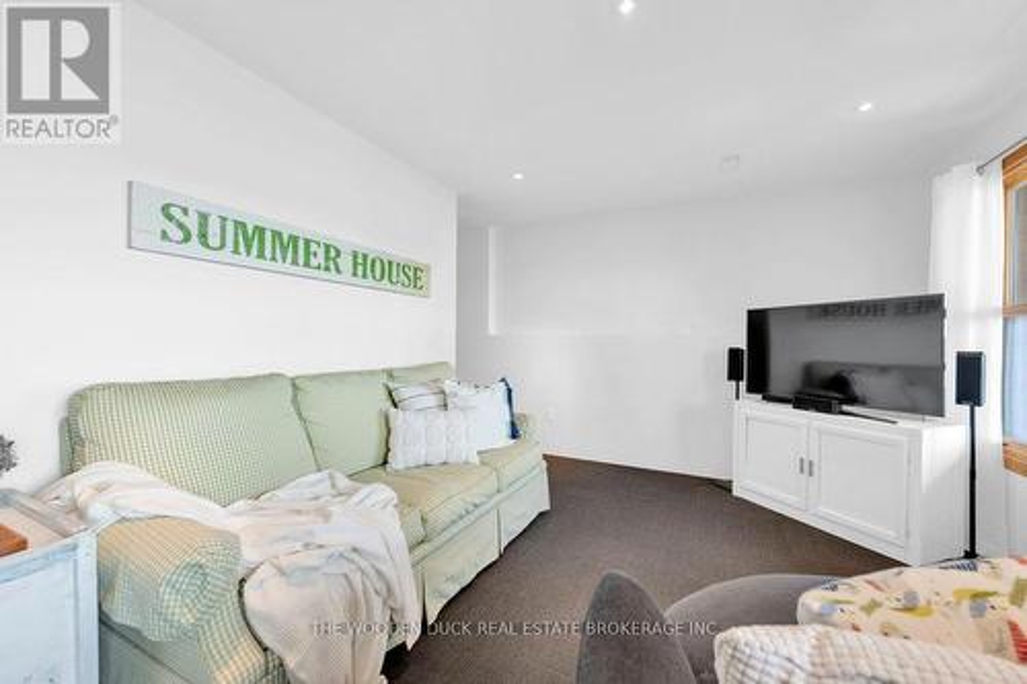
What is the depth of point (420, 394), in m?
2.51
